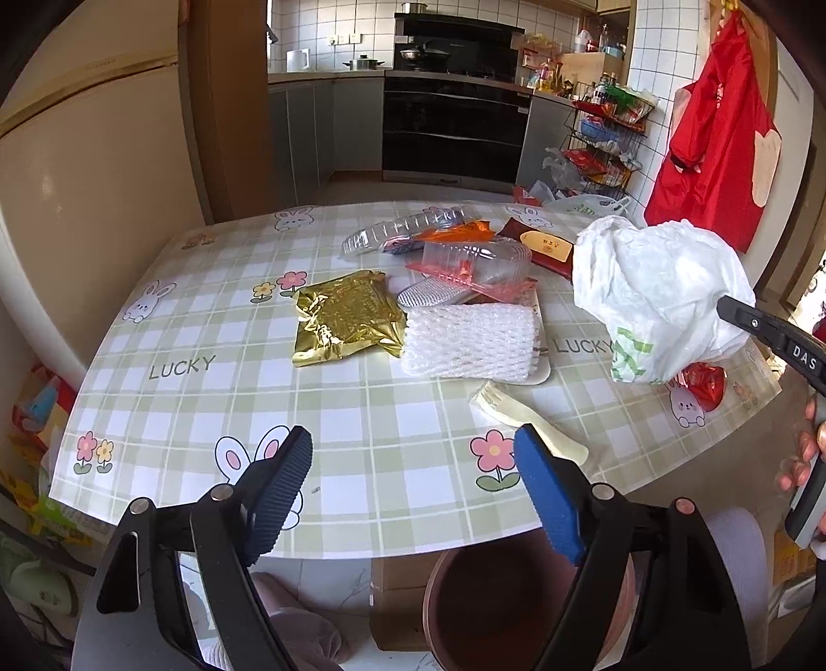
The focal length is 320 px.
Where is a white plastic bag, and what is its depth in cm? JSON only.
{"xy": [655, 283], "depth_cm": 17.5}
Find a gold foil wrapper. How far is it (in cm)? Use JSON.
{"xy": [351, 313], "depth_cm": 32.3}
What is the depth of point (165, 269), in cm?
41.5
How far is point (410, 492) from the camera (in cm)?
22.4
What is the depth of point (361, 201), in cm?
168.6
